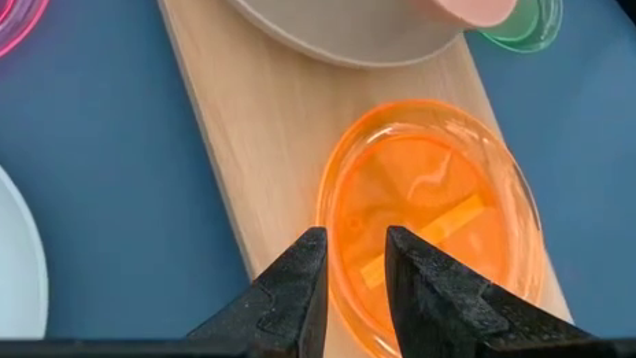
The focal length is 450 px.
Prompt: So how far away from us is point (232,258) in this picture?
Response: About 24.7 cm.

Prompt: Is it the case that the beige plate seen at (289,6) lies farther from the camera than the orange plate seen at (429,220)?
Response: No.

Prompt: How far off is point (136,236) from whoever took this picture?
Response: About 22.9 cm.

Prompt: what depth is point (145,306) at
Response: About 22.4 cm.

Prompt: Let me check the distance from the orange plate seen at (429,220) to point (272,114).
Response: About 11.0 cm.

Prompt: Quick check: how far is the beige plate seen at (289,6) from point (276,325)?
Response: About 19.5 cm.

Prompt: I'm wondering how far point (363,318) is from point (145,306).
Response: About 11.1 cm.

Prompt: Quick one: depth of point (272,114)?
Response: About 23.3 cm.

